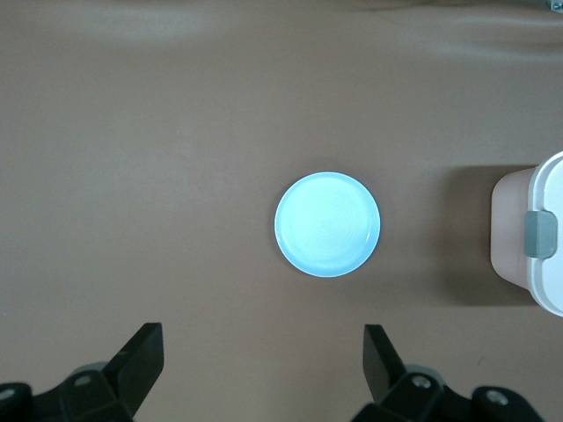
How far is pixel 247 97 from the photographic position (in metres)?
0.609

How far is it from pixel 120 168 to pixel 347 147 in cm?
41.1

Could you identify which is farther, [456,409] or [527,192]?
[527,192]

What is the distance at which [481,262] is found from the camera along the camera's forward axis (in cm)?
62.3

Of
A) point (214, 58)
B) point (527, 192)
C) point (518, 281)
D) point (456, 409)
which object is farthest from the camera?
point (214, 58)

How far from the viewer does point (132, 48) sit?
60.4 cm

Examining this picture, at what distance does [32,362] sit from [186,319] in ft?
0.973

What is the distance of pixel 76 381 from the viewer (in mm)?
103

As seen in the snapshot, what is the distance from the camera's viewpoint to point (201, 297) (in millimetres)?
621

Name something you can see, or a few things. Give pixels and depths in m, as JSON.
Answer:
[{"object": "blue plate", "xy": [327, 224], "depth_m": 0.614}, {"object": "box", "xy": [537, 237], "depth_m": 0.464}]

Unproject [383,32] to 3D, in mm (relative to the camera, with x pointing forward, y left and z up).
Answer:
(607, -177, 328)

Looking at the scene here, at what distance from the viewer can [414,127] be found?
0.614 m

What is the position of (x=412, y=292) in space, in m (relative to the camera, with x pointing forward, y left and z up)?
(0.625, -0.235, -0.143)

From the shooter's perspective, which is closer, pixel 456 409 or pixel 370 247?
pixel 456 409

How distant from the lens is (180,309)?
0.621 m

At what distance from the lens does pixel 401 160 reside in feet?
2.020

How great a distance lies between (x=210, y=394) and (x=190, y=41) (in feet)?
2.111

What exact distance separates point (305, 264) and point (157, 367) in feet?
1.561
